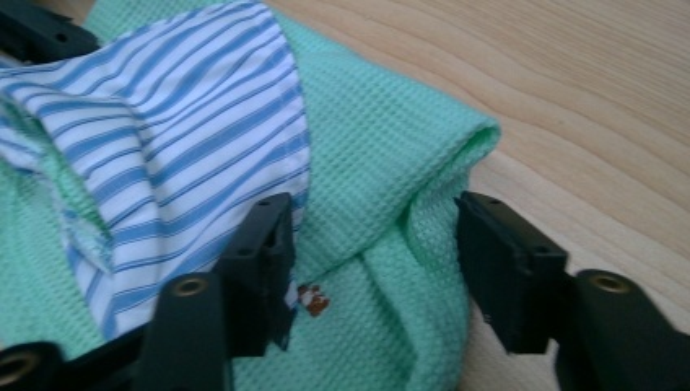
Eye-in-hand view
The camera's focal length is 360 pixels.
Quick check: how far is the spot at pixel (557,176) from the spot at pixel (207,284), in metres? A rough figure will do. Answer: ~0.12 m.
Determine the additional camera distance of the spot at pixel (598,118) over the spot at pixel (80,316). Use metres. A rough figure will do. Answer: ~0.03 m.
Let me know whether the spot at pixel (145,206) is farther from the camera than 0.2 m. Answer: No.
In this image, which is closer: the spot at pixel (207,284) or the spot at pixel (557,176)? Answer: The spot at pixel (207,284).
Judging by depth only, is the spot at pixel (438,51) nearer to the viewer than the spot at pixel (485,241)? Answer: No.
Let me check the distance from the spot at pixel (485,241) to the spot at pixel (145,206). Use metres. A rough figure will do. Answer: ~0.08 m.
